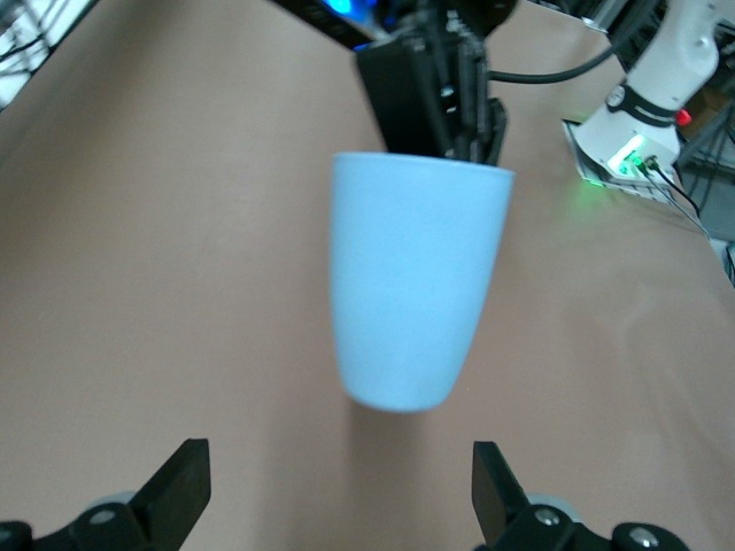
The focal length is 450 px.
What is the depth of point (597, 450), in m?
0.535
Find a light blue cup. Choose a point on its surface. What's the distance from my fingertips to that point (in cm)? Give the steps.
Where the fingertips would meet: pixel (343, 448), depth ≈ 16.4 cm
Light blue cup: pixel (417, 220), depth ≈ 17.1 cm
Ahead = object depth - fingertip depth = 17.1 - 16.4 = 0.7 cm
Right of the fingertips ≈ 2.8 cm
Down from the fingertips ≈ -8.5 cm
Total distance = sqrt(ahead^2 + right^2 + down^2) = sqrt(0.7^2 + 2.8^2 + (-8.5)^2) = 9.0 cm
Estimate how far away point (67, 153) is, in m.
0.573
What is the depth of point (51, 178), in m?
0.546
